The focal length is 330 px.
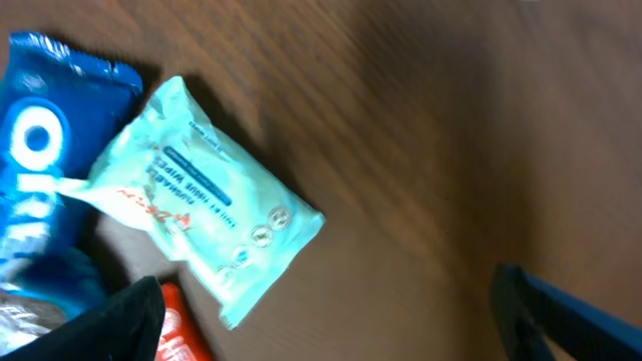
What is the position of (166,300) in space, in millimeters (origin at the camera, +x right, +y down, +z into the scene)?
(-90, 72, 192)

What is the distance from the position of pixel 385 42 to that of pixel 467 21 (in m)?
0.072

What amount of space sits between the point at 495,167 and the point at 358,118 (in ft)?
0.412

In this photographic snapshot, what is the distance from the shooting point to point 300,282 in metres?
0.226

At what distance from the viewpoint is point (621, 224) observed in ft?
1.021

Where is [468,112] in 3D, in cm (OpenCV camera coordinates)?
(11.7, -5.1, 25.1)

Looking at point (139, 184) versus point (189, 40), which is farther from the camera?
point (189, 40)

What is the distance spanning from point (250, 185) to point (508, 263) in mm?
231

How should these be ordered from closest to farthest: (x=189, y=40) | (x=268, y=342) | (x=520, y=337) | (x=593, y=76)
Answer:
(x=520, y=337) → (x=189, y=40) → (x=268, y=342) → (x=593, y=76)

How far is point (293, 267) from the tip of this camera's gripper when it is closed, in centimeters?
13.2

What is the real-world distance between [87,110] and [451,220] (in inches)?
9.79

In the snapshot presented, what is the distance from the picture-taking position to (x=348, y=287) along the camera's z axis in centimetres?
23.6

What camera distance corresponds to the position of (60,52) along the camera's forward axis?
0.534 feet

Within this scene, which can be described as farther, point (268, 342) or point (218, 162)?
point (268, 342)

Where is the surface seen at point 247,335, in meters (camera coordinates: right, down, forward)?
(-0.048, 0.106, 0.219)

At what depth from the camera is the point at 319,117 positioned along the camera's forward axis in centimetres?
21.9

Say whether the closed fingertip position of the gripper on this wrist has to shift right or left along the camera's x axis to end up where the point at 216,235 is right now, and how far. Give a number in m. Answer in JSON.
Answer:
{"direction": "left", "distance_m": 0.057}

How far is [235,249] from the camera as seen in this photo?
0.187 m

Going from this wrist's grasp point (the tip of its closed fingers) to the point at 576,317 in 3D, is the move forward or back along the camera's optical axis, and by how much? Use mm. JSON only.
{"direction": "back", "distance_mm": 29}

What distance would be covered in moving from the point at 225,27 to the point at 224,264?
0.141 m

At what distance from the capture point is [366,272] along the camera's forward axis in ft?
0.785

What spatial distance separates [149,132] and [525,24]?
0.940 ft

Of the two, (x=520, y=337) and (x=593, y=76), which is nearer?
(x=520, y=337)

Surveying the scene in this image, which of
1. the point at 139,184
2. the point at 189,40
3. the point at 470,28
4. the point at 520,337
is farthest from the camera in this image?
the point at 470,28

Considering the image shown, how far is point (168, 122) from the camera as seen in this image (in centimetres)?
16.9

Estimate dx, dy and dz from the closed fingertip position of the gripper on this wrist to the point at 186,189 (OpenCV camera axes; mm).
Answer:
(-68, -30, 74)

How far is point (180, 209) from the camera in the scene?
17.0 centimetres
